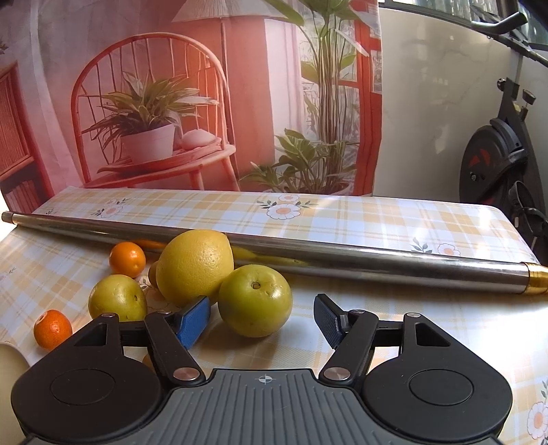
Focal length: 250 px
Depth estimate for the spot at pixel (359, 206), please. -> It's roughly 29 centimetres from the lens.
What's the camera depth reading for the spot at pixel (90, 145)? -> About 51 centimetres.
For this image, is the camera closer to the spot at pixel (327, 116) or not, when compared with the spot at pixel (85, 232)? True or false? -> false
